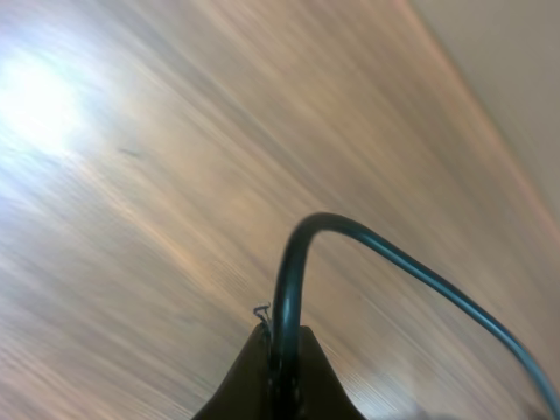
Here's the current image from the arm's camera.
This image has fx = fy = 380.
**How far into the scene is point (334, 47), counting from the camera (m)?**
Roughly 0.391 meters from the viewpoint.

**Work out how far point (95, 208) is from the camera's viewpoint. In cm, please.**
Its depth is about 30.9 centimeters.

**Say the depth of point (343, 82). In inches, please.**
I'd say 15.5 inches.

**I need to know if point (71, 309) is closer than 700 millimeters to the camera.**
Yes

